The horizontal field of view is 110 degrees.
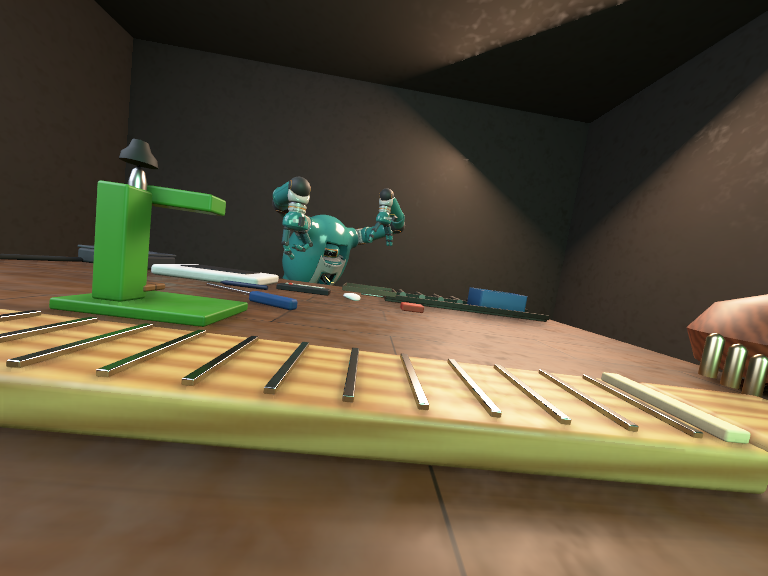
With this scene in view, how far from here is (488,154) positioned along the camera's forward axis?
8.890 ft

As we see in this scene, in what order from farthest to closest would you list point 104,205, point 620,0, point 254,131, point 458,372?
point 254,131 > point 620,0 > point 104,205 > point 458,372

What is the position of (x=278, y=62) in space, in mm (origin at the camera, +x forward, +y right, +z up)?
(2488, -972, 2078)

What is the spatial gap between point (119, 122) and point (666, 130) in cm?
447.0

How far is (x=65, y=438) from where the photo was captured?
0.163 m

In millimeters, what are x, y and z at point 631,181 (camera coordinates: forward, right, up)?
(2204, 2021, 870)

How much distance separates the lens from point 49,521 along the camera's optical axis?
0.117m

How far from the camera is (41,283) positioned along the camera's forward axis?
544 mm

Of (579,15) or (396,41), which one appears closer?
(579,15)

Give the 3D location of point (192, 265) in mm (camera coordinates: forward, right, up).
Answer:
(953, -676, 79)

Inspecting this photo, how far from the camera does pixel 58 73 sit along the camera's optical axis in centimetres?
192.5

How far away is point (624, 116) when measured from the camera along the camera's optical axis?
235.0cm

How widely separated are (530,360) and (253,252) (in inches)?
106.91

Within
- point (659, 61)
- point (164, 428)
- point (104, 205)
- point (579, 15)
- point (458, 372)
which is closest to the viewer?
point (164, 428)

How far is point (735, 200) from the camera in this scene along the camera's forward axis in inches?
61.02

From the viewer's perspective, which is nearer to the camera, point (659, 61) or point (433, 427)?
point (433, 427)

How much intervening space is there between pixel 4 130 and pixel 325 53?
7.278 ft

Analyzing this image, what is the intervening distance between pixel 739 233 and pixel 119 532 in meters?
2.563

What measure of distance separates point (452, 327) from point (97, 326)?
62.2 centimetres

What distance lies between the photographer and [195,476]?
15.0 cm

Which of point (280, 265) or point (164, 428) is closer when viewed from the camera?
point (164, 428)

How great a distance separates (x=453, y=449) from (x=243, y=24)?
313.0cm

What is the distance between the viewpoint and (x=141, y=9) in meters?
2.110
